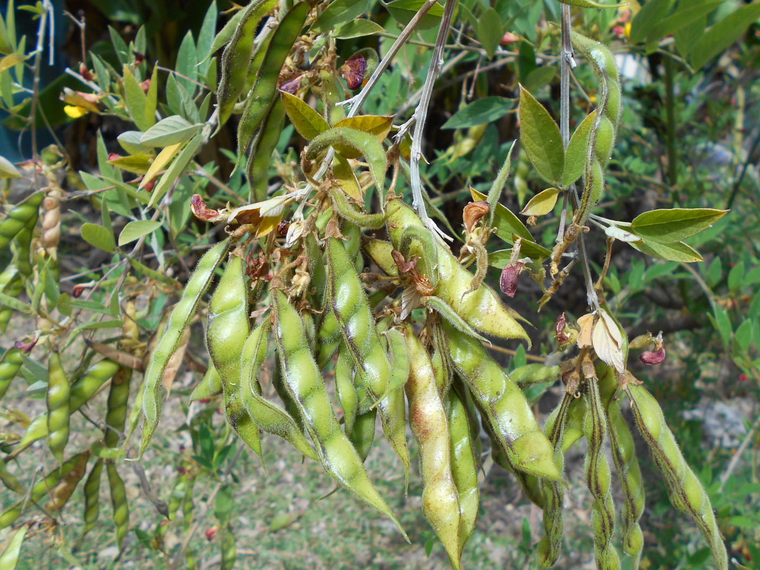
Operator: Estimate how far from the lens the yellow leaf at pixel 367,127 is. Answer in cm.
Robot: 25
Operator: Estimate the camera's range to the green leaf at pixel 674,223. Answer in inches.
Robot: 10
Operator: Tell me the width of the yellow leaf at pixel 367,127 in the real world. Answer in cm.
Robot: 1
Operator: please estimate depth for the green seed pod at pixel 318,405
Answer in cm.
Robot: 24
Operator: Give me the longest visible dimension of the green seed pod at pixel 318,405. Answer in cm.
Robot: 8
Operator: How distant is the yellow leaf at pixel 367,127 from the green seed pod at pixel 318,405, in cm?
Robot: 9
